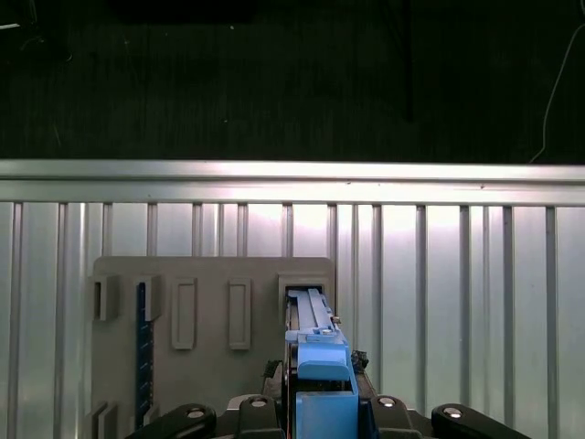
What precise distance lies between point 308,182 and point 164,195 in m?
0.127

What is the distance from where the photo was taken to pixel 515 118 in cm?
116.2

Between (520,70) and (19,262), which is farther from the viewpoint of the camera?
(520,70)

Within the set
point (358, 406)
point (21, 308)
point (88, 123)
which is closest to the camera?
point (358, 406)

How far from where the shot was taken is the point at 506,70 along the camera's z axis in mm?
1167

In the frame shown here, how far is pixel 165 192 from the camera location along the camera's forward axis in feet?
1.042

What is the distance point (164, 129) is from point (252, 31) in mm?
424

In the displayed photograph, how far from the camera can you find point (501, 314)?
0.321 metres

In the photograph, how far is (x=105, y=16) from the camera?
1.149 m

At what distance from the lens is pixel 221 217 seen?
31.8 cm

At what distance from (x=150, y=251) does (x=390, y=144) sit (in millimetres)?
979

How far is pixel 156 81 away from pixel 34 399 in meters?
1.051

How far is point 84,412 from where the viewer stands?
0.310 m

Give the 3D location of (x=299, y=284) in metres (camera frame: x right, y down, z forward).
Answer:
(0.006, 0.048, 0.288)

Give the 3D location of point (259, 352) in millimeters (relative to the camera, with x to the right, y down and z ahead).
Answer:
(-27, 108, 305)

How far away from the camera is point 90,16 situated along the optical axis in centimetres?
114.8

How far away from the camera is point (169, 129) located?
1.137 m

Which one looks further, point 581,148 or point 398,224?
point 581,148

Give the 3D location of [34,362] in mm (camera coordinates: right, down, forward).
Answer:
(-223, 120, 310)

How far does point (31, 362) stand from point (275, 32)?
113.6cm

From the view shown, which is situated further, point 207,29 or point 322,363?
point 207,29

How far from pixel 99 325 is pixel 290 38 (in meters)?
1.102

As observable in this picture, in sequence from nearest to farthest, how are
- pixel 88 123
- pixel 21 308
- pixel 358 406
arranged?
pixel 358 406
pixel 21 308
pixel 88 123
